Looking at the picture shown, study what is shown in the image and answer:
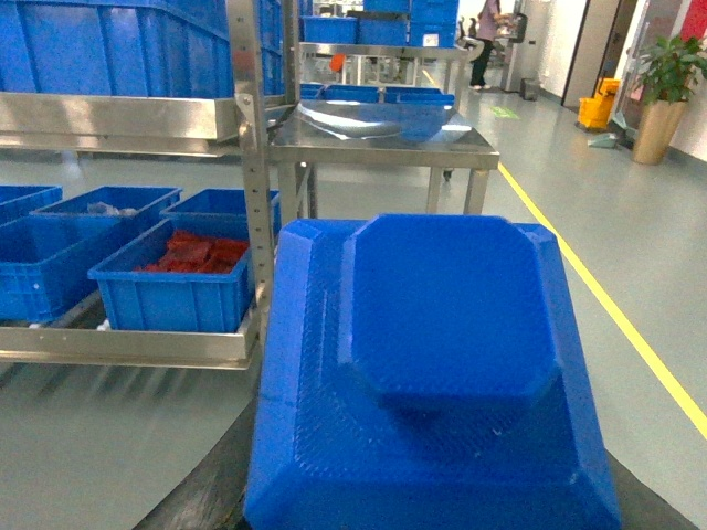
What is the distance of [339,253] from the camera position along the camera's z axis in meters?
0.072

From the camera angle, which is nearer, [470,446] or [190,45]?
[470,446]

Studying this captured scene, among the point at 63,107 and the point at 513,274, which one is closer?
the point at 513,274

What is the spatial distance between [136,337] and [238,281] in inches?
11.35

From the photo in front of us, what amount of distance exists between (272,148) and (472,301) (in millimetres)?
1043

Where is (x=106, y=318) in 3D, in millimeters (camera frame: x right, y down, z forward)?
(-699, 117, 1212)

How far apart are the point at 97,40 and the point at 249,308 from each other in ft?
2.232

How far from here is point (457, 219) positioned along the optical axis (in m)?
0.070

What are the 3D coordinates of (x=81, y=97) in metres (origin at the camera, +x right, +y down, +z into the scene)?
(-0.503, -0.318, 0.791)

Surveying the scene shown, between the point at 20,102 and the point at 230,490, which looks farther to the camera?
the point at 20,102

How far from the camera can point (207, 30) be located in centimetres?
97.0

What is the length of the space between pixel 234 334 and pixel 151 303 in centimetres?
21.1

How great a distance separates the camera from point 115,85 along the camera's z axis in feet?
2.611

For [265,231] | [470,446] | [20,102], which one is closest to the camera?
[470,446]

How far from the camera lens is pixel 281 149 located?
103.7cm

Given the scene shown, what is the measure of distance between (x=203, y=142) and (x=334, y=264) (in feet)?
2.831

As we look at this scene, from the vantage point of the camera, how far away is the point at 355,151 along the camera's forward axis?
1044 millimetres

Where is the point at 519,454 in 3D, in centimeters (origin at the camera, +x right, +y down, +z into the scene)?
(2.2, 2.5, 6.2)

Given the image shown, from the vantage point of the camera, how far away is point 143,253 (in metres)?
1.277

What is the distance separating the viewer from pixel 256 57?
89.0 centimetres

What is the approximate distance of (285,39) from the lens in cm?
141.7

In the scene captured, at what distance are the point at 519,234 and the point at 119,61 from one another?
3.015 ft

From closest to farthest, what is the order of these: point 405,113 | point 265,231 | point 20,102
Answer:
point 20,102 < point 265,231 < point 405,113
